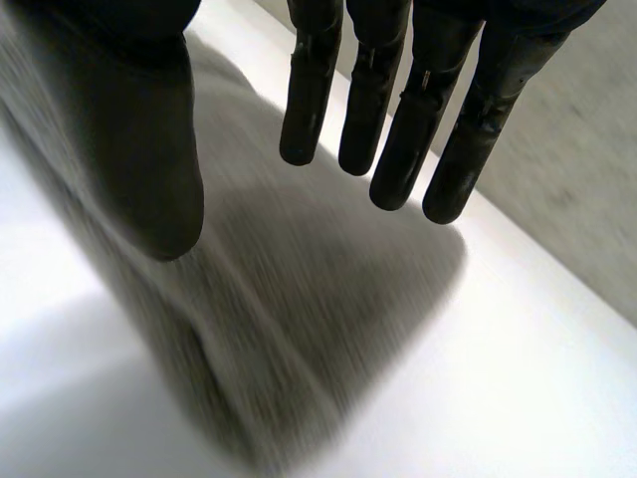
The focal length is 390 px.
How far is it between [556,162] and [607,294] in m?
0.199

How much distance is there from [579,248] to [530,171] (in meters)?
0.130

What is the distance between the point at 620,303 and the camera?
54.1 cm

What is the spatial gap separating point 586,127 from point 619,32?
119mm

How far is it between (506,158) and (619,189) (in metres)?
0.150

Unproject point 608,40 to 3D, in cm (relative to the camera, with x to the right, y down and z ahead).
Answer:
(38.2, -25.4, 50.5)

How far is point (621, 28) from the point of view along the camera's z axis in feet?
1.627

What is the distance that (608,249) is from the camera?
1.775 ft

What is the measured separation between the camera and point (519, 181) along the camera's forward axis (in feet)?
1.951

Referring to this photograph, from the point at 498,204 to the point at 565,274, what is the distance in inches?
5.46

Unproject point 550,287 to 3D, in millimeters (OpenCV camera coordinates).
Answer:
(303, 66, 499)

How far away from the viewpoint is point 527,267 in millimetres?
506

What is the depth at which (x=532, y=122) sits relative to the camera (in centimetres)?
57.1

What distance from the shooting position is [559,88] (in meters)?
0.544

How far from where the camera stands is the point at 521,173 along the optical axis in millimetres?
591

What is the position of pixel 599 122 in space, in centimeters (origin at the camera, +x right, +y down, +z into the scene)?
(38.5, -15.2, 52.4)

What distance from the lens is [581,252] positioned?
56.0 cm
